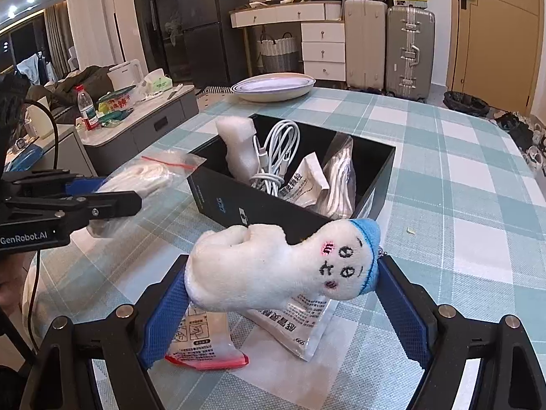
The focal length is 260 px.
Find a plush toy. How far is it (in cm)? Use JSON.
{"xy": [237, 268], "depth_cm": 9.6}
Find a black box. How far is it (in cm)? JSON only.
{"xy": [226, 200], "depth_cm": 22.1}
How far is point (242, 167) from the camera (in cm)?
26.3
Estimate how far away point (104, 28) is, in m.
2.270
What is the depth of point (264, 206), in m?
0.194
